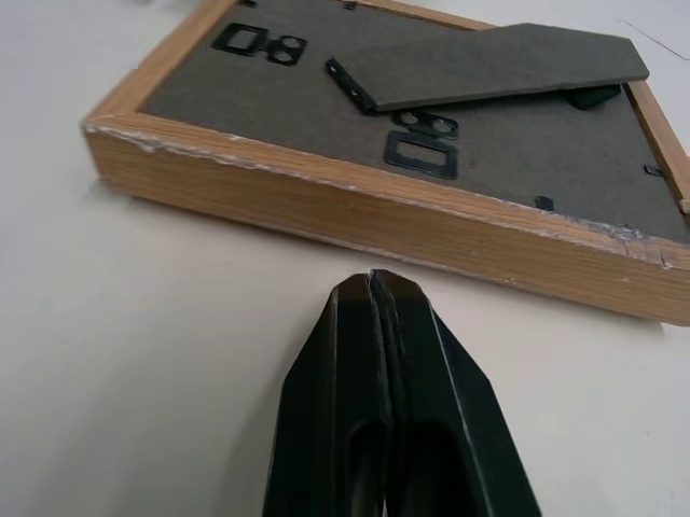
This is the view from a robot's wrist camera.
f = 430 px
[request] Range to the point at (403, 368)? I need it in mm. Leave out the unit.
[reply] 62
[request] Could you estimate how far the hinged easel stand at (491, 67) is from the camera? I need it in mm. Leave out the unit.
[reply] 142
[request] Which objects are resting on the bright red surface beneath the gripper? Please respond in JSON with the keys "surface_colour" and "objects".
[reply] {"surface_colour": "white, not bright red", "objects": ["picture frame"]}
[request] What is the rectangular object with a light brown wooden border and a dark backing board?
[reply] It is a picture frame lying with its back facing up.
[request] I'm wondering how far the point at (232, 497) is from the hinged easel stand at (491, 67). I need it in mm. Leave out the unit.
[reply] 145
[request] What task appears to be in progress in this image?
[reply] The gripper appears to be positioned to handle the picture frame lying on the white surface, although the exact goal is not clear.
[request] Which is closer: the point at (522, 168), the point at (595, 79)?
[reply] point at (522, 168)
